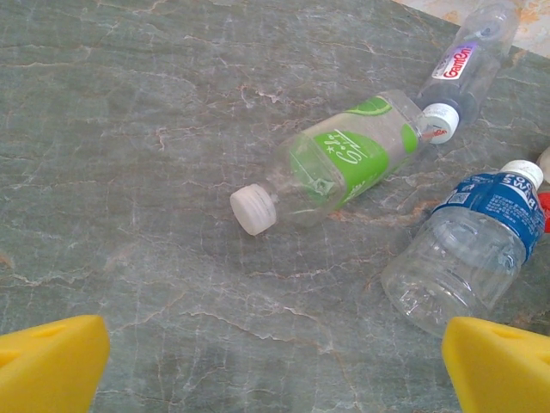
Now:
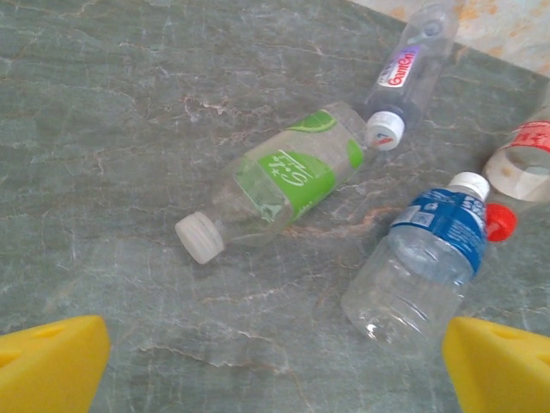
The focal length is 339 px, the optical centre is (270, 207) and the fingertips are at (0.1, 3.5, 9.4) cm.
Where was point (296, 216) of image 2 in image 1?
[348, 196]
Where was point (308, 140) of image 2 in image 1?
[363, 122]
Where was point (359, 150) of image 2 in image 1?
[414, 135]
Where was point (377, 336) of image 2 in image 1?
[425, 326]
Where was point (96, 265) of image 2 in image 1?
[153, 231]
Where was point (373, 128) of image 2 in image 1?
[426, 119]
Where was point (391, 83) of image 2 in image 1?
[446, 76]
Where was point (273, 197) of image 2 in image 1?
[328, 172]
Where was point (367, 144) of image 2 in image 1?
[421, 132]
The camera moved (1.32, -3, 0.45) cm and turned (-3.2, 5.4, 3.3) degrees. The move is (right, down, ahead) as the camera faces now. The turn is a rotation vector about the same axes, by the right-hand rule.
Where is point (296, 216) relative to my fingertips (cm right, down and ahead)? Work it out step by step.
Same point in image 1: (348, 196)
Lens distortion: small
Without the rotation = (348, 196) rotated by (3.2, -5.4, -3.3) degrees = (314, 174)
Disparity in y = 174 - 216 = -42 px
Pixels from centre = 174 - 207 = -33 px
Depth = (focal length * move down - pixels from centre * move ahead) / disparity = (339 * (-3) - (-33) * 0.45) / (-42) = (-1017 - (-14.85)) / (-42) = -1002.15 / (-42) = 23.9 cm
Right of the camera = (x - centre x) * depth / focal length = (296 - 270) * 23.9 / 339 = 1.8 cm
Down from the camera = (y - centre y) * depth / focal length = (216 - 207) * 23.9 / 339 = 0.6 cm
Offset = (right, down, depth) - fingertips = (1.8, 0.6, 23.9) - (0.1, 3.5, 9.4) = (1.7, -2.9, 14.5) cm
Between the fingers? no
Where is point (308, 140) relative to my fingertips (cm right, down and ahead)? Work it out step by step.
Same point in image 1: (363, 122)
Lens distortion: small
Without the rotation = (363, 122) rotated by (3.2, -5.4, -3.3) degrees = (325, 99)
Disparity in y = 99 - 140 = -41 px
Pixels from centre = 99 - 207 = -108 px
Depth = (focal length * move down - pixels from centre * move ahead) / disparity = (339 * (-3) - (-108) * 0.45) / (-41) = (-1017 - (-48.6)) / (-41) = -968.4 / (-41) = 23.6 cm
Right of the camera = (x - centre x) * depth / focal length = (308 - 270) * 23.6 / 339 = 2.6 cm
Down from the camera = (y - centre y) * depth / focal length = (140 - 207) * 23.6 / 339 = -4.7 cm
Offset = (right, down, depth) - fingertips = (2.6, -4.7, 23.6) - (0.1, 3.5, 9.4) = (2.5, -8.2, 14.2) cm
Between the fingers? no
